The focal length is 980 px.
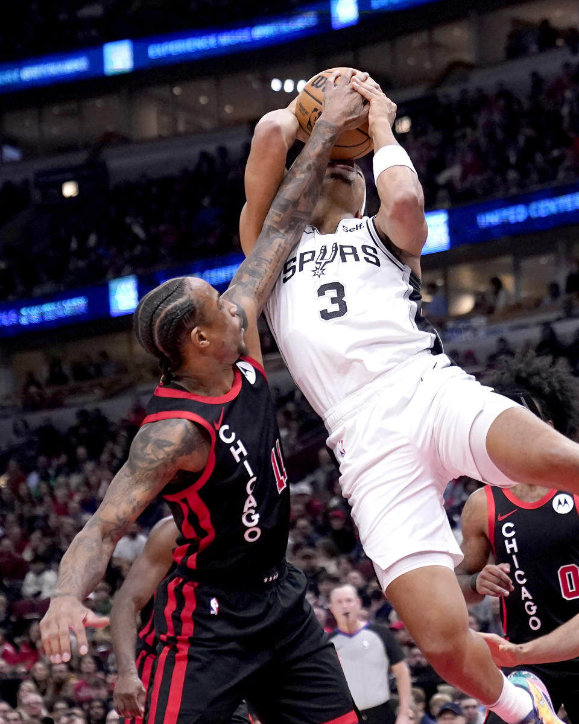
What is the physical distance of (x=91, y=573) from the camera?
124 inches

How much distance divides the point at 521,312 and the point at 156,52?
1156cm

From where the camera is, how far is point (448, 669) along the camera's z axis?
3.56 meters

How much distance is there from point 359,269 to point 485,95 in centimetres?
1744

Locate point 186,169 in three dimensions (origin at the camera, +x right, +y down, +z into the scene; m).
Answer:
(-2.38, -4.45, 22.72)

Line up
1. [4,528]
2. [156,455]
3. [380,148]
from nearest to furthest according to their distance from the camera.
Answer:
[156,455]
[380,148]
[4,528]

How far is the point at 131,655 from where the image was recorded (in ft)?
13.6

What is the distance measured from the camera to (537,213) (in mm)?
17859

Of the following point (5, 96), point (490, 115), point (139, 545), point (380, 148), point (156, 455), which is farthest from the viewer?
point (5, 96)

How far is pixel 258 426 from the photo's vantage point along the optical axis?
3.76 m

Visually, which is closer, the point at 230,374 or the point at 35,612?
the point at 230,374

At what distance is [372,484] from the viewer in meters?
3.72

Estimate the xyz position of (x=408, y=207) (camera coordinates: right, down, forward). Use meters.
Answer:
(0.47, -0.61, 3.88)

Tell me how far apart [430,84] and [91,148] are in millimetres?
8409

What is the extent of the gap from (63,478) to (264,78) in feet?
39.5

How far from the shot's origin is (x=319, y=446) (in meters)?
15.0

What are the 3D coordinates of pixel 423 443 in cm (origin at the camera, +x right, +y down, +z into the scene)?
(50, 31, 367)

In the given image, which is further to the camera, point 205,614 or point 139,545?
point 139,545

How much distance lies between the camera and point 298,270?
4184mm

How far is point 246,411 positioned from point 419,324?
0.82m

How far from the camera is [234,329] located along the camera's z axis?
3.73 m

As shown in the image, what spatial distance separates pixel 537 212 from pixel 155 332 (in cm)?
1530

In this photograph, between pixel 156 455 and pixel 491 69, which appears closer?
pixel 156 455
